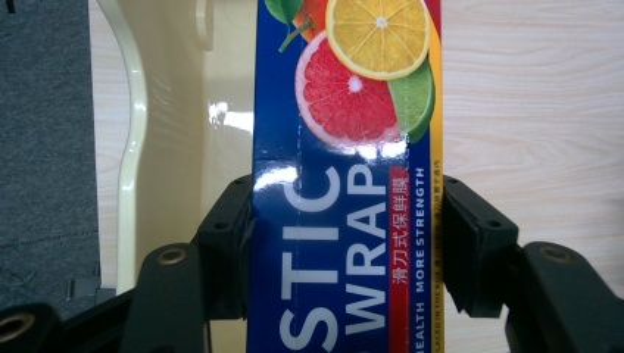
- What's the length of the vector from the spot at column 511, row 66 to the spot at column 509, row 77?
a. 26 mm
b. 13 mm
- b. 13 mm
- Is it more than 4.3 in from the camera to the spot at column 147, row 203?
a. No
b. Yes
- b. Yes
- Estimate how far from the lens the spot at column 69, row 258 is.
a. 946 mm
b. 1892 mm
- a. 946 mm
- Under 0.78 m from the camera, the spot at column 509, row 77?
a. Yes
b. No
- a. Yes
